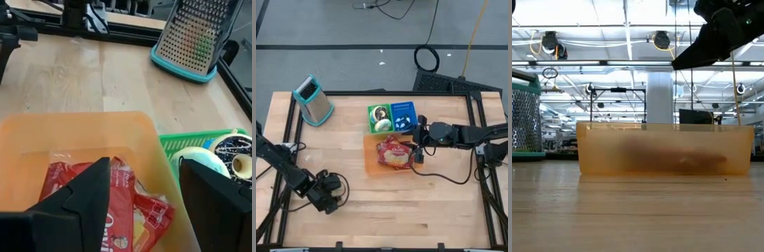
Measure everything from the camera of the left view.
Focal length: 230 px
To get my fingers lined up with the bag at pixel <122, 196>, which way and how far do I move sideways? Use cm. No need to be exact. Approximately 1 cm left.
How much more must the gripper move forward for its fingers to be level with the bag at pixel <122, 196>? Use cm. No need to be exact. 10 cm.
